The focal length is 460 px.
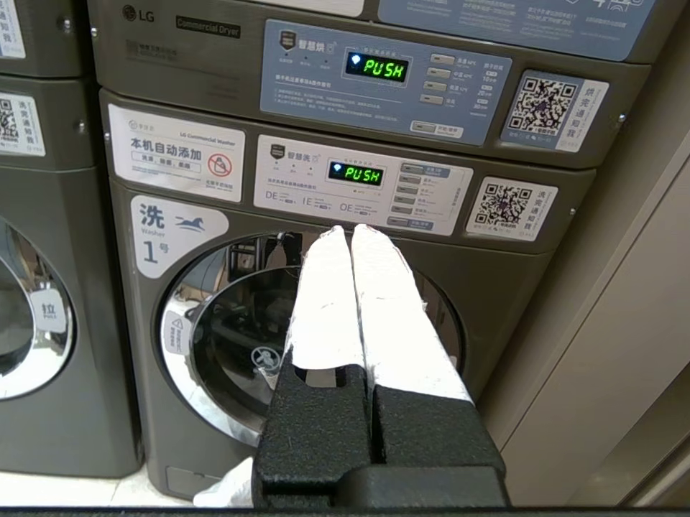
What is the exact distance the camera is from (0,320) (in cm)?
83.8

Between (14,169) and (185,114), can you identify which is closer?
(185,114)

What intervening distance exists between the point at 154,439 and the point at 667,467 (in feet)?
3.264

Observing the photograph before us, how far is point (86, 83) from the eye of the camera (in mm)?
631

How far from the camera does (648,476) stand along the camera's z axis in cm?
87.4

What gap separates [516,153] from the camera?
61.8 cm

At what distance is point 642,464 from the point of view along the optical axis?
0.877 m

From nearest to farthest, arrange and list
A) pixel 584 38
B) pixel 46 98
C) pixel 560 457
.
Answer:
pixel 584 38 → pixel 46 98 → pixel 560 457

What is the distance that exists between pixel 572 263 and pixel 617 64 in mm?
310

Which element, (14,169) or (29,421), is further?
(29,421)

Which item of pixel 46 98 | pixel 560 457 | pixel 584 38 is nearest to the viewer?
pixel 584 38

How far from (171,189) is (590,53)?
551 millimetres

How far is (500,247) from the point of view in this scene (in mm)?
707

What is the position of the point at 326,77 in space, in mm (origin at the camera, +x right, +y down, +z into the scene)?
(-22, -213, 556)

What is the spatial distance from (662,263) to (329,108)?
1.696 ft

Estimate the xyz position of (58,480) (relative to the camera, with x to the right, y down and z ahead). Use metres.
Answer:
(-0.721, 0.561, 1.128)

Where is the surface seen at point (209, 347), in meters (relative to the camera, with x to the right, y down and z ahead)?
(-0.245, 0.161, 0.837)

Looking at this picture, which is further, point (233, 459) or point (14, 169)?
point (233, 459)

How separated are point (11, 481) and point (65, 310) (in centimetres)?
62.5

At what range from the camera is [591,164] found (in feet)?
2.085

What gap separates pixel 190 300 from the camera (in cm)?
77.5

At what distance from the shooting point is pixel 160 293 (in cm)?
77.1

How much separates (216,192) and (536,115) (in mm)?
425
